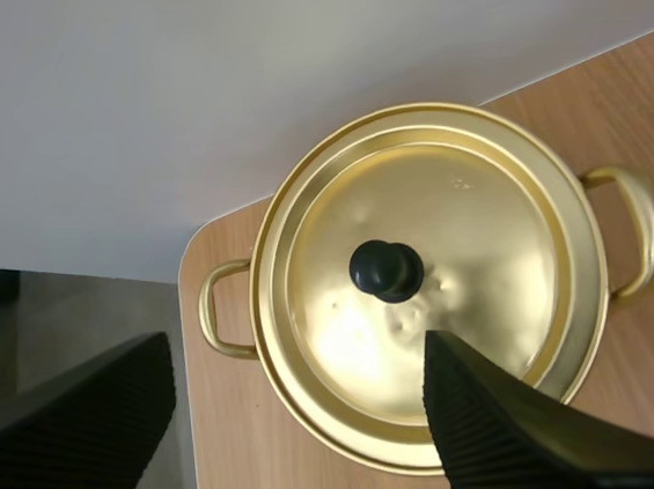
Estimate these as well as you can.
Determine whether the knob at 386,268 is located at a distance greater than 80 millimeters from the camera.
yep
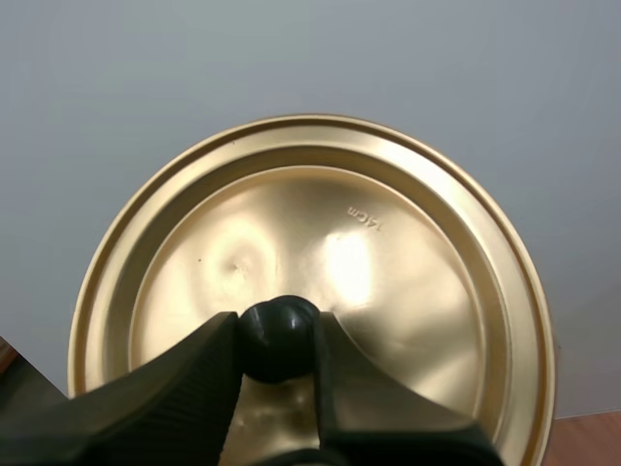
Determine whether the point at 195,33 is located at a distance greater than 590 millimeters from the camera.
nope
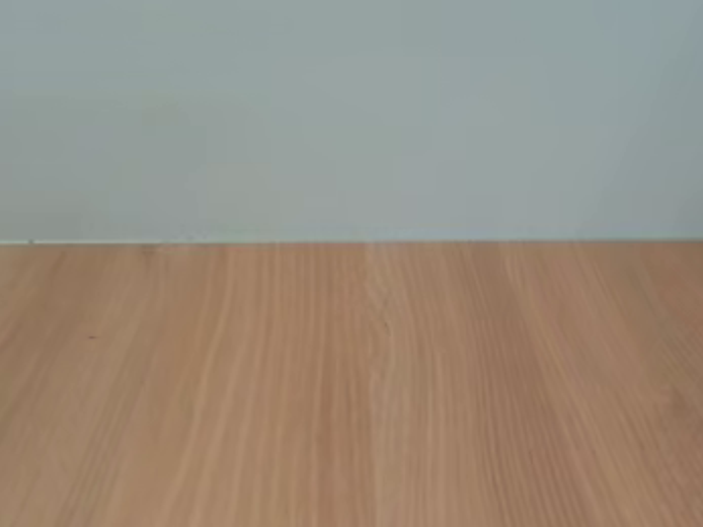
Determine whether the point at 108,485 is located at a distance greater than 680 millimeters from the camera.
nope
